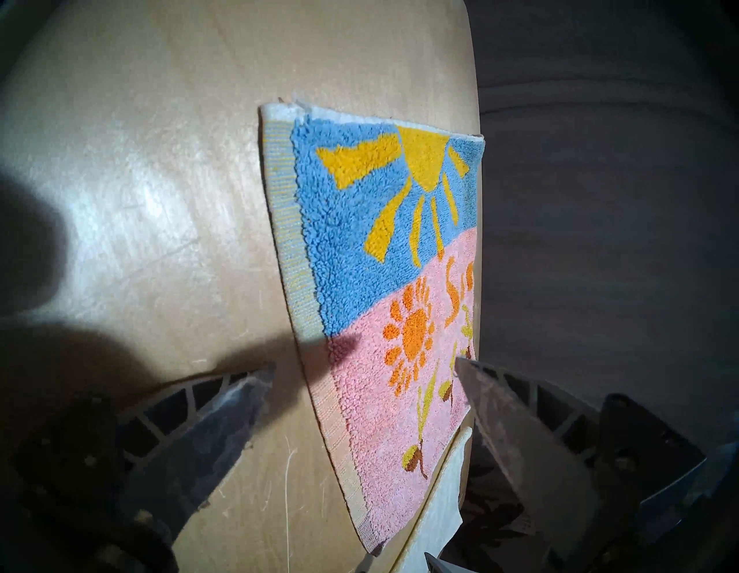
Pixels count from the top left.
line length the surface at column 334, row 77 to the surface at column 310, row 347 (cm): 13.4
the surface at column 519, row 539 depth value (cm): 99.2
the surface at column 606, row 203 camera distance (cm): 74.3
